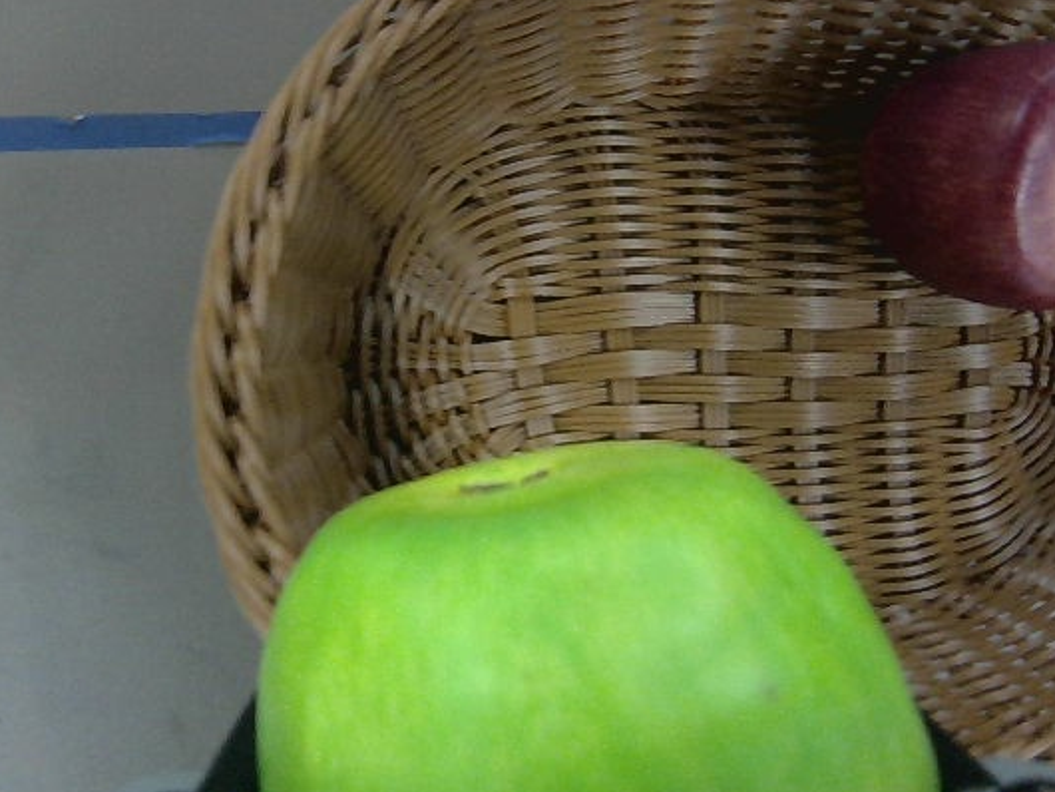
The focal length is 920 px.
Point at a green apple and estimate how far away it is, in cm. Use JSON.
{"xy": [582, 631], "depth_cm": 12.0}
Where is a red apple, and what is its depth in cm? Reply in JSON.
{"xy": [998, 150], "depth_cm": 24.4}
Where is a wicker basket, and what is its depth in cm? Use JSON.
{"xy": [542, 205], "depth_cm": 28.7}
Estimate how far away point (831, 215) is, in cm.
30.9
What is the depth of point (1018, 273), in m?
0.250
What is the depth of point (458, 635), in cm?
12.2
